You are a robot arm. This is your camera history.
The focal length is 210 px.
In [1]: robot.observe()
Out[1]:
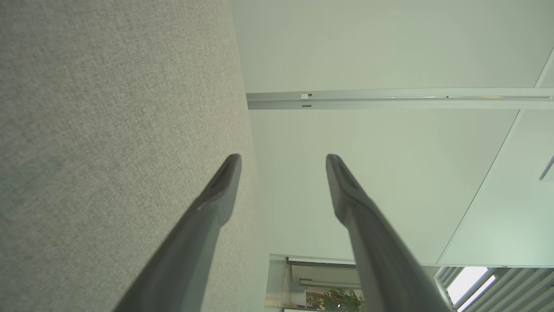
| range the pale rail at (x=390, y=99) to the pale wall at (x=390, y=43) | 18.6cm |
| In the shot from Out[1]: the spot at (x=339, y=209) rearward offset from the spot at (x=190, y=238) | 2.2cm |
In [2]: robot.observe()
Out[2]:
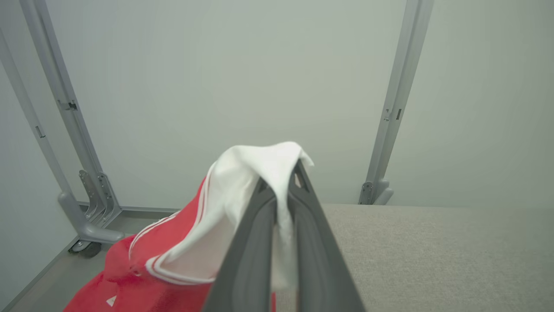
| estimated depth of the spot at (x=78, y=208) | 66.6cm |
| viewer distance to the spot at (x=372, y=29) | 54.8cm |
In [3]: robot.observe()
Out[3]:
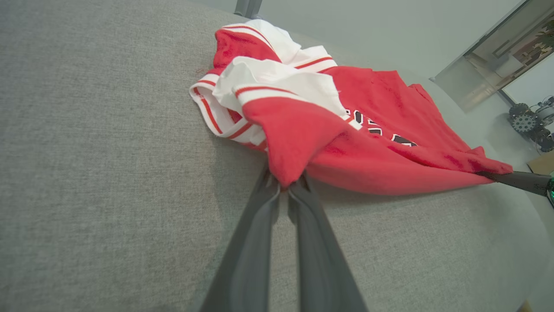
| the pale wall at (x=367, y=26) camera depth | 73.1cm |
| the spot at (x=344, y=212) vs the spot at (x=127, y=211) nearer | The spot at (x=127, y=211) |
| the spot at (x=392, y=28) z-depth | 76.0cm |
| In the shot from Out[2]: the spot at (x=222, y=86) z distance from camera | 62.6cm |
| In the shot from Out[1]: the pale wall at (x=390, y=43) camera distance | 62.4cm |
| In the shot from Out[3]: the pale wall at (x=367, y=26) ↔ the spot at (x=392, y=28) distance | 11.1cm |
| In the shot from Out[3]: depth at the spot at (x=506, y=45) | 319.9cm |
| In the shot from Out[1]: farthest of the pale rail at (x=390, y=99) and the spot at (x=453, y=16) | The pale rail at (x=390, y=99) |
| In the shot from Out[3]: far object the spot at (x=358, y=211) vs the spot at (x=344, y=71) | The spot at (x=344, y=71) |
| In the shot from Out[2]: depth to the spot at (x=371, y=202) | 79.0cm |
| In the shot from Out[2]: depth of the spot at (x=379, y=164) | 73.0cm |
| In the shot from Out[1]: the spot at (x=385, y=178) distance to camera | 90.7cm |
